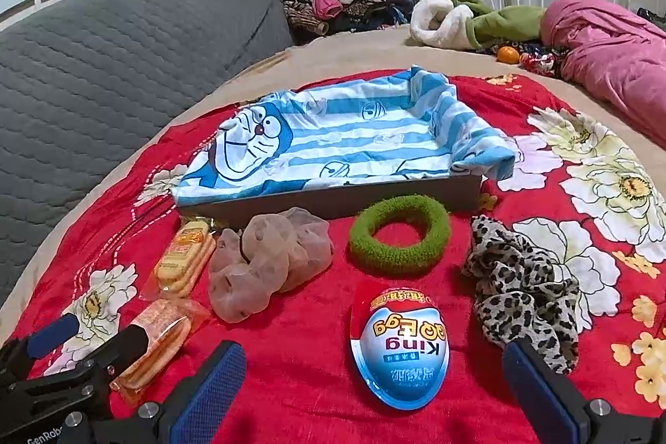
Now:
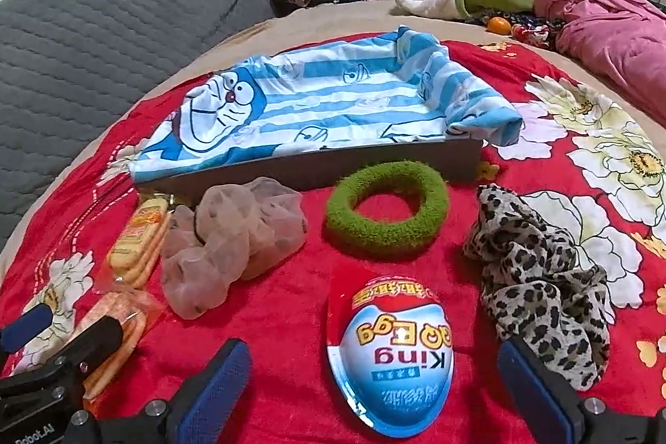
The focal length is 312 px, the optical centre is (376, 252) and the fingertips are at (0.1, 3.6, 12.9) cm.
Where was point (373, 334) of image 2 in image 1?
[385, 328]
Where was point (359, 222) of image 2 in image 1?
[376, 246]
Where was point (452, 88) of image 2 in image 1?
[458, 128]
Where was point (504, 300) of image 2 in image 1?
[489, 307]
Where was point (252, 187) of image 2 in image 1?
[287, 215]
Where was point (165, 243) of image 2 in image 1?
[212, 260]
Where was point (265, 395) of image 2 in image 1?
[297, 381]
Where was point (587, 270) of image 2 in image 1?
[559, 283]
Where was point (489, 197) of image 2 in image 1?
[478, 226]
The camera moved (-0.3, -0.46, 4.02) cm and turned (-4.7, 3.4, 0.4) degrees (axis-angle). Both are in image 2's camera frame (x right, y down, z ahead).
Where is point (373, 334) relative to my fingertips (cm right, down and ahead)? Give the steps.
In image 1: (385, 328)
Lens distortion: small
Corrected for the turn = (385, 328) rotated by (4.7, -3.4, -0.4) degrees = (367, 301)
Disparity in y = 301 − 334 = -33 px
Pixels from centre = 301 − 252 = 49 px
Depth = (focal length × move down − pixels from centre × move ahead) / disparity = (312 × (-0.46) − 49 × 4.02) / (-33) = (-143.52 − 196.98) / (-33) = -340.5 / (-33) = 10.3 cm
Right of the camera = (x − centre x) × depth / focal length = (373 − 376) × 10.3 / 312 = -0.1 cm
Down from the camera = (y − centre y) × depth / focal length = (334 − 252) × 10.3 / 312 = 2.7 cm
From the fingertips = (right, down, depth) − fingertips = (-0.1, 2.7, 10.3) − (0.1, 3.6, 12.9) = (-0.2, -0.9, -2.6) cm
Between the fingers? maybe
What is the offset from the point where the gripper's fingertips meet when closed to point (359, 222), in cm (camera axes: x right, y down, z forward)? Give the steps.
In image 1: (376, 246)
Lens distortion: small
Corrected for the turn = (376, 246) rotated by (4.7, -3.4, -0.4) degrees = (357, 220)
Disparity in x = 357 − 359 = -2 px, too small to triangulate
Estimated depth ≈ 17.0 cm
Right of the camera = (x − centre x) × depth / focal length = (359 − 376) × 17.0 / 312 = -0.9 cm
Down from the camera = (y − centre y) × depth / focal length = (222 − 252) × 17.0 / 312 = -1.6 cm
From the fingertips = (right, down, depth) − fingertips = (-0.9, -1.6, 17.0) − (0.1, 3.6, 12.9) = (-1.0, -5.2, 4.1) cm
Between the fingers? no
